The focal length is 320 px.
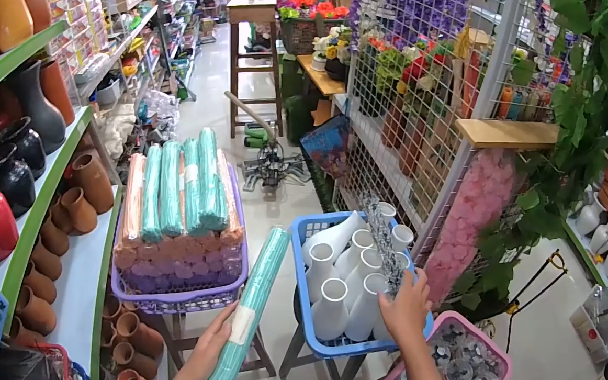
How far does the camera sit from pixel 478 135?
1.943 ft

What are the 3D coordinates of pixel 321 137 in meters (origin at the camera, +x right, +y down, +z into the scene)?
(0.090, -0.261, 1.579)

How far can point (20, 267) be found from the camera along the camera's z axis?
0.460 m

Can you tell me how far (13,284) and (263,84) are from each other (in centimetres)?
432.5

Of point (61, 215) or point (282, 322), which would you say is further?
point (282, 322)

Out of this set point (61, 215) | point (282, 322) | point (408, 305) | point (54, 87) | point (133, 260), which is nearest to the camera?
point (408, 305)

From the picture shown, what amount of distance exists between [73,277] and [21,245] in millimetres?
458

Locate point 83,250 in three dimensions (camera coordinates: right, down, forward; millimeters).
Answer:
(-793, 210, 942)

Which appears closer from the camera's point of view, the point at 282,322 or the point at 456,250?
the point at 456,250

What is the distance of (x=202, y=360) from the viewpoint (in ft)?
1.297

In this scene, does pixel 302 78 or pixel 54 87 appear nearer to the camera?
pixel 54 87

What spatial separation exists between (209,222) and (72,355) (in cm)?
63.3

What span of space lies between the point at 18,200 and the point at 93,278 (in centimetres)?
42.8

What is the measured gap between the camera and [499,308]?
1.224 metres

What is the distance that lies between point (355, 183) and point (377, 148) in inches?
13.25

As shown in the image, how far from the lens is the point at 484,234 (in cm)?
79.1

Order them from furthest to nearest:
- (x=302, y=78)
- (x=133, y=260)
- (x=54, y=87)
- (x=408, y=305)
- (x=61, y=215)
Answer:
1. (x=302, y=78)
2. (x=61, y=215)
3. (x=54, y=87)
4. (x=133, y=260)
5. (x=408, y=305)

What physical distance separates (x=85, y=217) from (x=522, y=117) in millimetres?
1447

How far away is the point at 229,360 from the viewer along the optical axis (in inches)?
16.34

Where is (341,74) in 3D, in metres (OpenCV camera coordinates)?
(0.231, -0.690, 1.823)

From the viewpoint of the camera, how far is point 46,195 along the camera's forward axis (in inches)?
23.95

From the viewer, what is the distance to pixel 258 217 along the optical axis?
1.955 m

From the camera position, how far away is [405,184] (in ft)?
3.768
